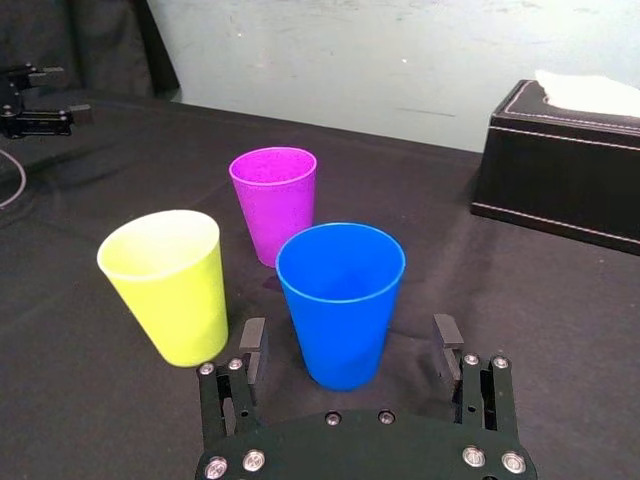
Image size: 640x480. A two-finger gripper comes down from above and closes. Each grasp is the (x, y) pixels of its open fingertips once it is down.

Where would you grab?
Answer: [[261, 300], [420, 299]]

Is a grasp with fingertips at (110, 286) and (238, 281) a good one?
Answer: Yes

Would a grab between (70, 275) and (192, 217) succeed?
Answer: No

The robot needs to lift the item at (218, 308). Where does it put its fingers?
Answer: [[96, 307], [243, 258]]

